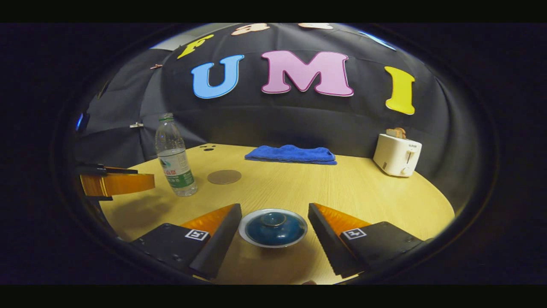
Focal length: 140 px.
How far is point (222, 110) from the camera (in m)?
0.67
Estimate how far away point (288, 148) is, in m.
0.64
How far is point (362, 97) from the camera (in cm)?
43.9
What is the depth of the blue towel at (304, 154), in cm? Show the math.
Real size ≈ 36.0 cm
Opposite edges: (250, 151), (335, 156)
Size in pixels = √((335 - 250)² + (156 - 151)²) = 85 px
Distance = focal length × real size / size in pixels = 140 × 36.0 / 85 = 59.3 cm
